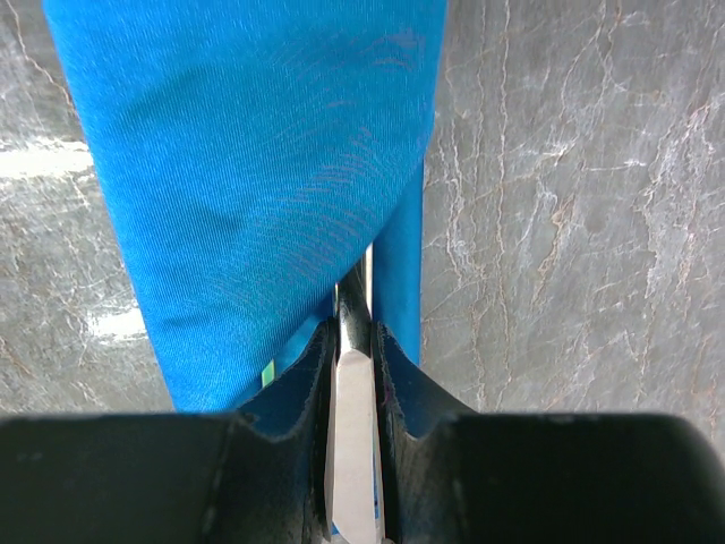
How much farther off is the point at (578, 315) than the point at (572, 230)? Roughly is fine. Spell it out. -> Three centimetres.
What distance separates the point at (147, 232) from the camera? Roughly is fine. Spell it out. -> Eleven centimetres.
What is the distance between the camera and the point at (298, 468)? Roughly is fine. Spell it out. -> Five centimetres.
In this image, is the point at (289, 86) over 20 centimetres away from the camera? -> No.
